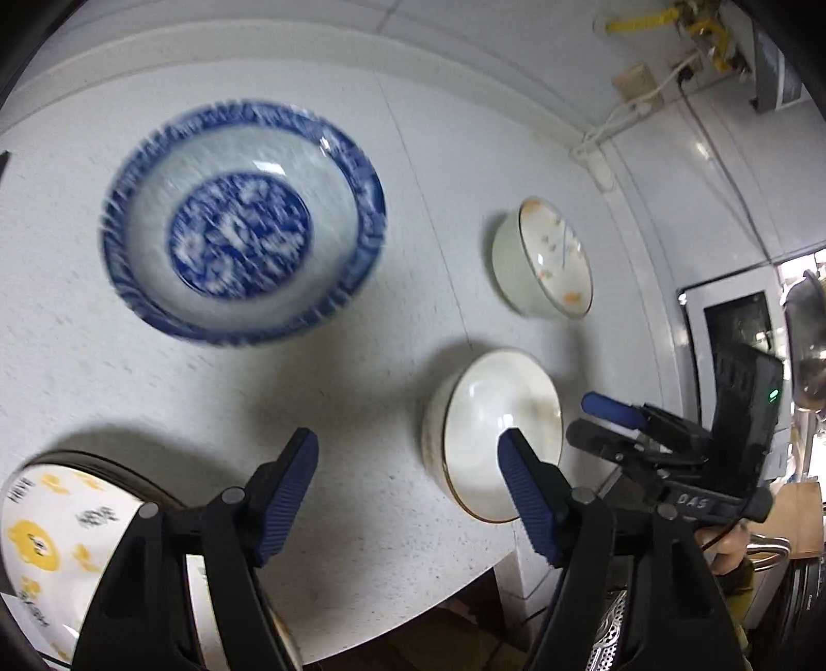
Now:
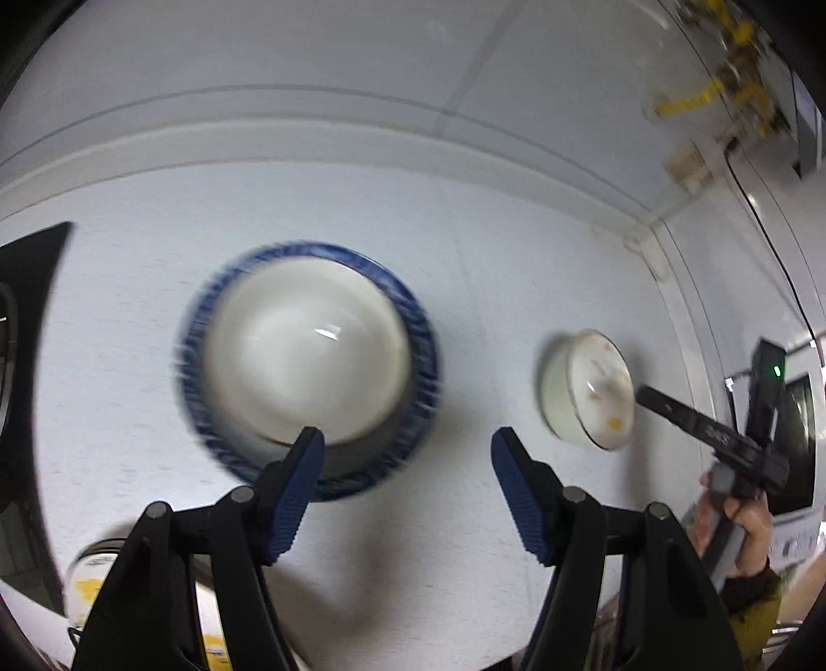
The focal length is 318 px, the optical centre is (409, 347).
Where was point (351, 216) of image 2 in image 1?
[292, 102]
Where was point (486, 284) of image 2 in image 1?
[429, 162]
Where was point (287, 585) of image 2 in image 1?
hidden
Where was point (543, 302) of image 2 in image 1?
[488, 184]
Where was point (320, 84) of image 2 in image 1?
out of view
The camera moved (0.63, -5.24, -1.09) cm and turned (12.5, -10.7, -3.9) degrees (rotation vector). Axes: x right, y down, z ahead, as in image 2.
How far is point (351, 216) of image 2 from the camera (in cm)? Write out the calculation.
Same point in image 1: (292, 102)
Lens distortion: too large to triangulate
Estimated depth ≈ 28.2 cm
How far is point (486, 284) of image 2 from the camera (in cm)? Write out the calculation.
Same point in image 1: (429, 162)
Lens distortion: too large to triangulate
Estimated depth ≈ 30.6 cm
